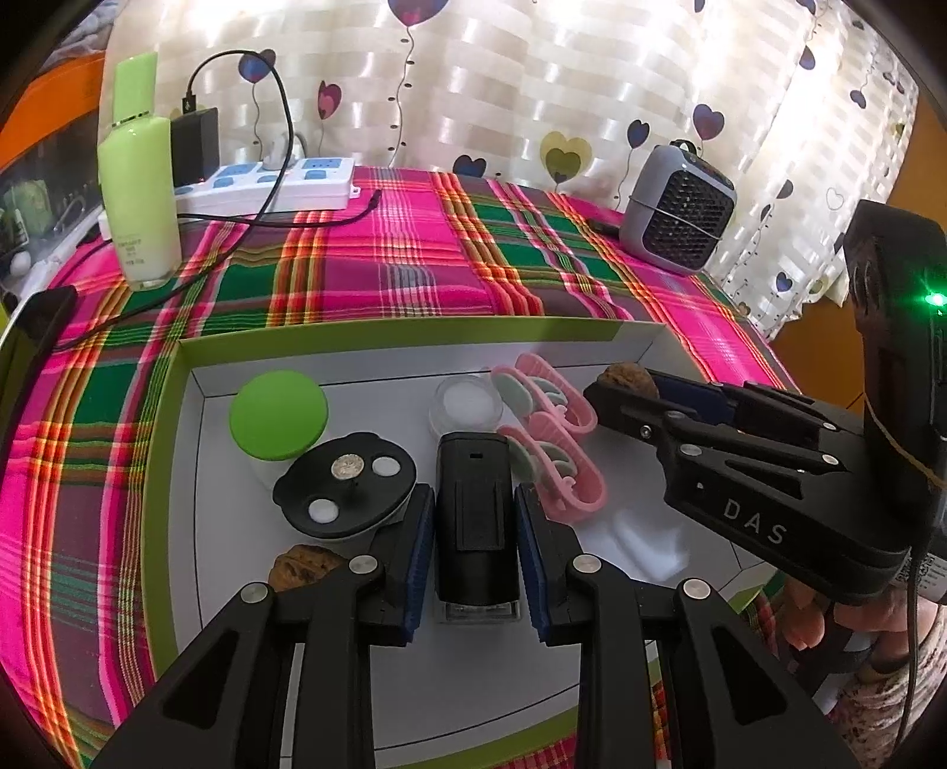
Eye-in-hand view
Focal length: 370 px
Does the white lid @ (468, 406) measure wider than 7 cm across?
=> No.
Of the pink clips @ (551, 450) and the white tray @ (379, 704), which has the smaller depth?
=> The white tray.
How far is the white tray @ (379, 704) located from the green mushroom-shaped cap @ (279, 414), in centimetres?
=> Roughly 9.8 cm.
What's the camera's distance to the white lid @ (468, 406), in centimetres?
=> Roughly 13.7 cm.
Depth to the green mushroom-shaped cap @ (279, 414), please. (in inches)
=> Roughly 4.0 in.
